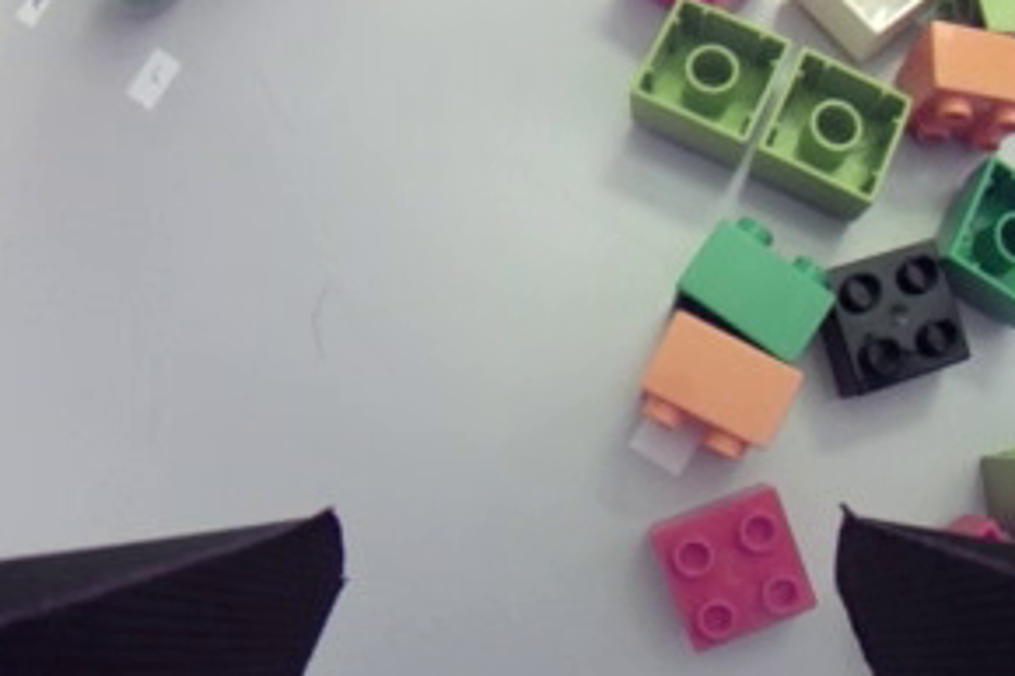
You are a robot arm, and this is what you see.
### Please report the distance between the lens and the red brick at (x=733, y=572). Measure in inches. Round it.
7 in

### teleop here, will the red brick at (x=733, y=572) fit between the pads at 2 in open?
Yes

